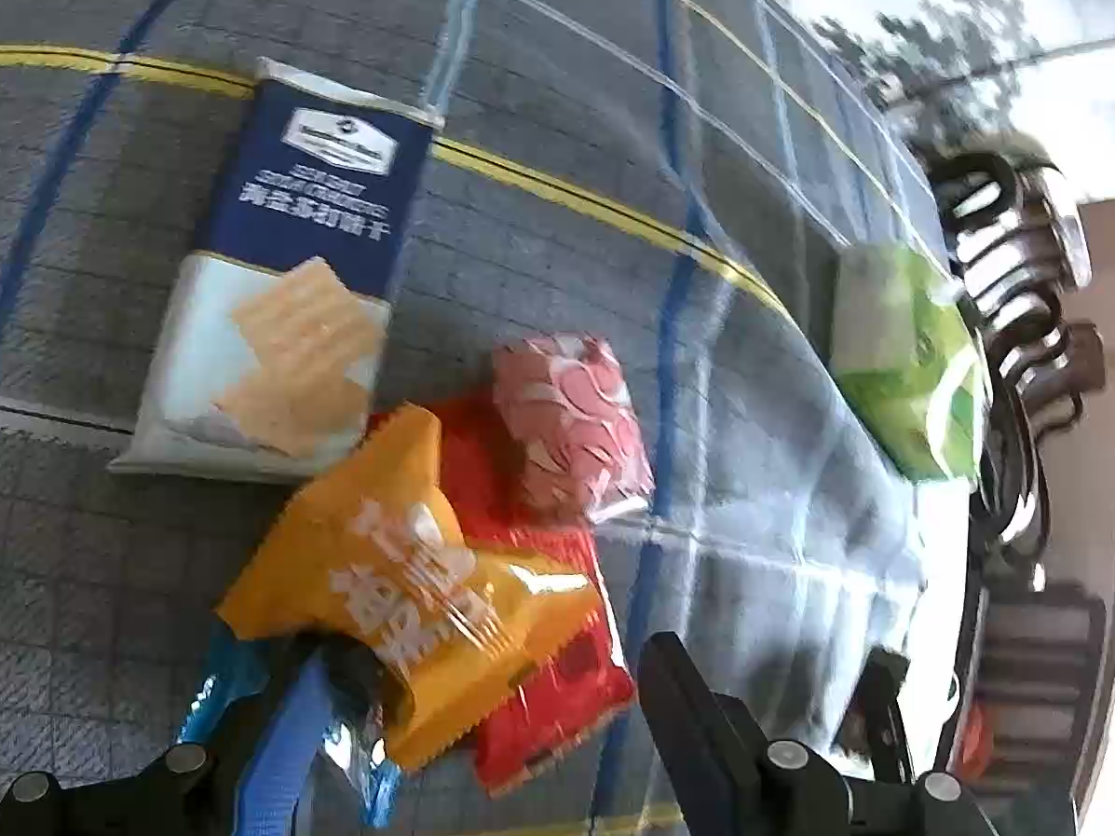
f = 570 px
Question: If the photo were rotated 180 degrees, which side of the pink packet seen at (568, 412) would the green tissue pack be on, right or left?
Answer: Left.

Question: Suppose a coordinate system puts the pink packet seen at (568, 412) at a higher x than the green tissue pack. Toward which image side, right or left, does x increase?
Answer: Left.

